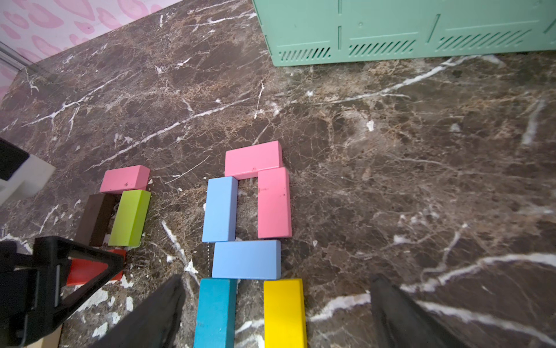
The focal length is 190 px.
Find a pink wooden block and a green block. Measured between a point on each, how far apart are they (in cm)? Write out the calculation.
Pink wooden block: pixel (130, 178), depth: about 24.5 cm
Green block: pixel (126, 230), depth: about 22.0 cm
Gap across the image: about 5.6 cm
Depth gap = 24.5 - 22.0 = 2.5 cm
Distance = sqrt(gap across the image^2 + depth gap^2) = sqrt(5.6^2 + 2.5^2) = 6.1 cm
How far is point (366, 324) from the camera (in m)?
0.145
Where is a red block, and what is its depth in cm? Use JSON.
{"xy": [85, 270], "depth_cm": 21.5}
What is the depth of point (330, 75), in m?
0.228
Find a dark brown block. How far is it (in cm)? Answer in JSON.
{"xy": [99, 208], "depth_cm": 24.3}
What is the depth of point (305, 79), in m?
0.236
